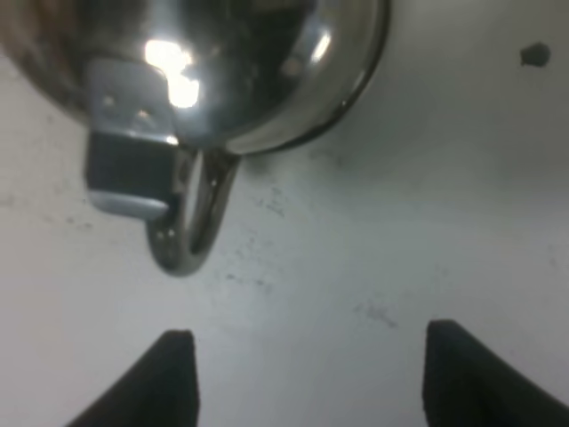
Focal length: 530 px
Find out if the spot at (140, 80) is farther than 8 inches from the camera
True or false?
false

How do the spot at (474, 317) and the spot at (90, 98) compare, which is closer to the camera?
spot at (90, 98)

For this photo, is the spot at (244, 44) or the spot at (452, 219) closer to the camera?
spot at (244, 44)

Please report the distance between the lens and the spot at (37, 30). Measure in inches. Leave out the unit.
3.8

